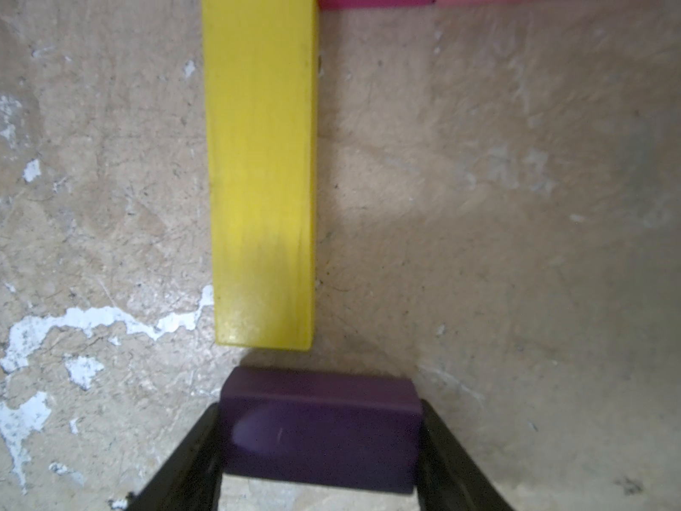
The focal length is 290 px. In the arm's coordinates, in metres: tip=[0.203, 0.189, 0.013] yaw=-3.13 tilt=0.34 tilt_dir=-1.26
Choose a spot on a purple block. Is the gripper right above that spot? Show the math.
Purple block: at (321, 425)
Going straight down, the gripper lands at: (315, 418)
Offset right in the image: about 0.002 m
Offset up in the image: about 0.006 m (as if seen from straight overhead; perspective puts the point's pixel below the landing spot)
Image right, in the arm's axes = (cos(yaw), sin(yaw)) = (cos(-3.13), sin(-3.13)) = (-1.000, -0.012)
Image up, in the arm's axes = (-sin(yaw), cos(yaw)) = (0.012, -1.000)
Move = offset right * image right + offset up * image up = 0.002 * (-1.000, -0.012) + 0.006 * (0.012, -1.000) = (-0.002, -0.006) m
Target = tip + move = (0.203, 0.189) + (-0.002, -0.006) = (0.201, 0.183) m
Distance to move = sqrt((-0.002)^2 + (-0.006)^2) = 0.006 m
Lined up (within 0.02 m)? 0.006 < 0.02, so yes
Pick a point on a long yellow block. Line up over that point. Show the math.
Long yellow block: at (261, 177)
Going straight down, the gripper lands at: (315, 418)
Offset right in the image: about -0.014 m
Offset up in the image: about 0.072 m
Image right, in the arm's axes = (cos(yaw), sin(yaw)) = (cos(-3.13), sin(-3.13)) = (-1.000, -0.012)
Image up, in the arm's axes = (-sin(yaw), cos(yaw)) = (0.012, -1.000)
Move = offset right * image right + offset up * image up = -0.014 * (-1.000, -0.012) + 0.072 * (0.012, -1.000) = (0.015, -0.072) m
Target = tip + move = (0.203, 0.189) + (0.015, -0.072) = (0.218, 0.117) m
Distance to move = sqrt(0.015^2 + (-0.072)^2) = 0.074 m
Already lined up (within 0.02 m)? 0.074 >= 0.02, so no
